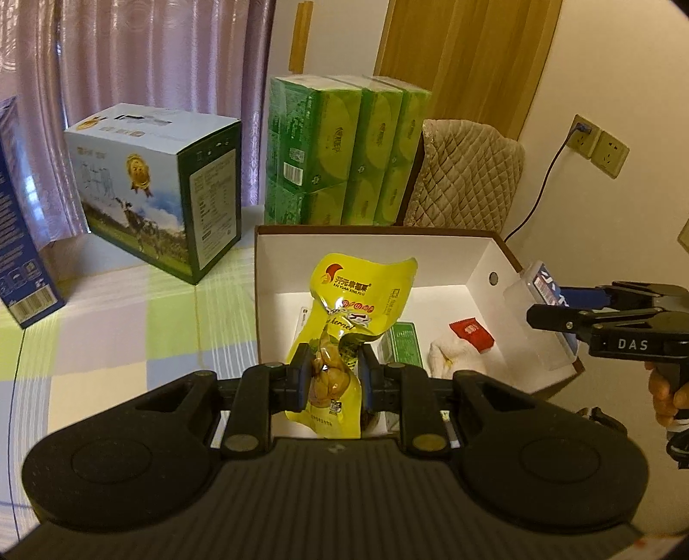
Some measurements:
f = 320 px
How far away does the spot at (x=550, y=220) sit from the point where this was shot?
About 725 mm.

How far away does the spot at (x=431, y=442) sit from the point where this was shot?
About 60 mm.

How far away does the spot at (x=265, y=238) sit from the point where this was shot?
About 370 mm.

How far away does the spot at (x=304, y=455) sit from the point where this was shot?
About 57 mm.

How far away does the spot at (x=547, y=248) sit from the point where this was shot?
About 755 mm.

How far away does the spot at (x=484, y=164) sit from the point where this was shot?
About 685 mm.

